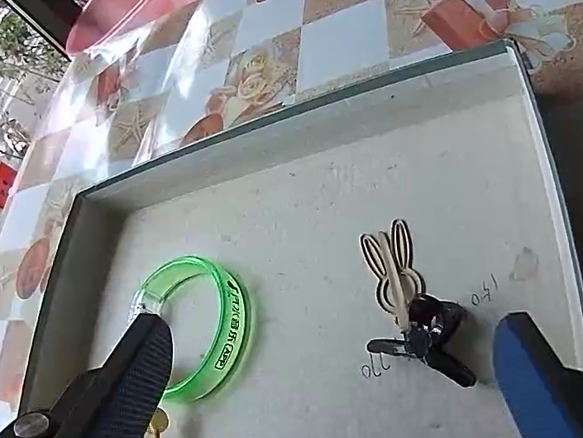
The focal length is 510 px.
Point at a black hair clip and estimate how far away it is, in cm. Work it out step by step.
Location: (433, 320)
Endpoints: (422, 360), (445, 301)
Size in pixels = sqrt((445 - 422)**2 + (360 - 301)**2) = 63 px
Real size ~ 2.3 cm
Distance = focal length * real size / size in pixels = 510 * 2.3 / 63 = 18.6 cm
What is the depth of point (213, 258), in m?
0.271
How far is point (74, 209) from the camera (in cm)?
31.8
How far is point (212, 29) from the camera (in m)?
0.425
